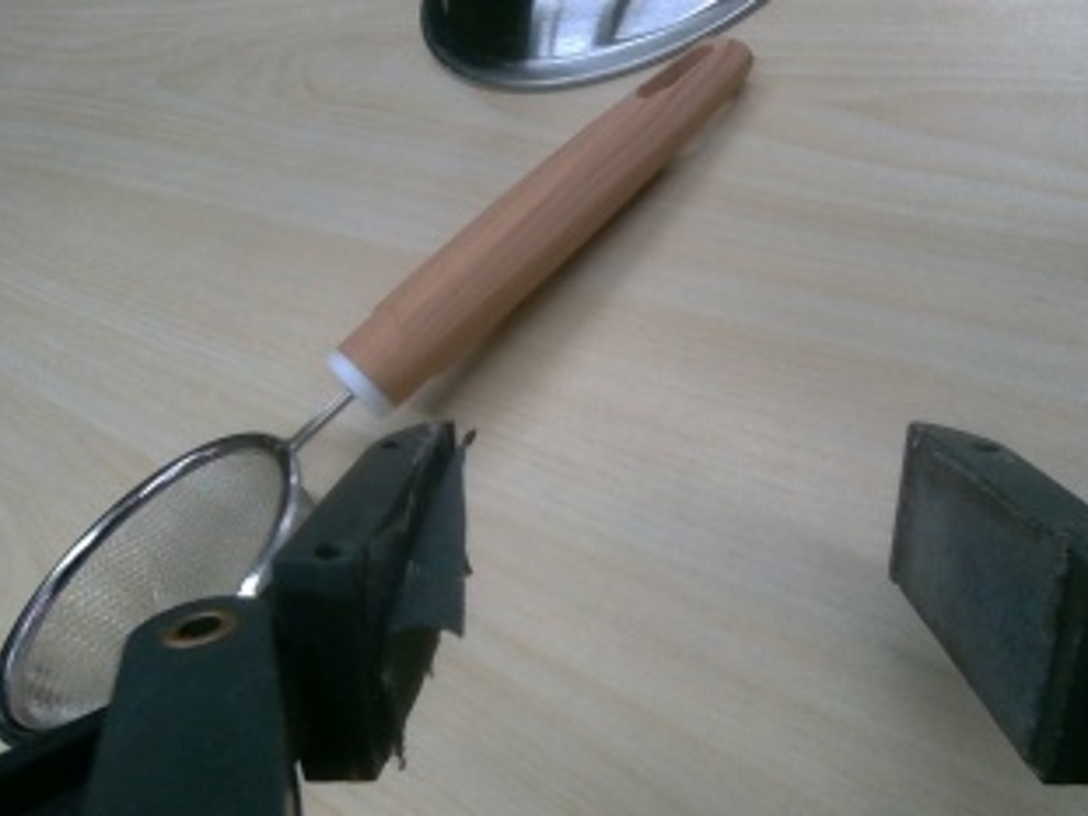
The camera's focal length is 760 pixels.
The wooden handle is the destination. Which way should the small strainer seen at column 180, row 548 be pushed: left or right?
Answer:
right
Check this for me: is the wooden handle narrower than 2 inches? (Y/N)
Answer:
Y
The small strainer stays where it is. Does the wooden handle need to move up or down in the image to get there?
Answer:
down
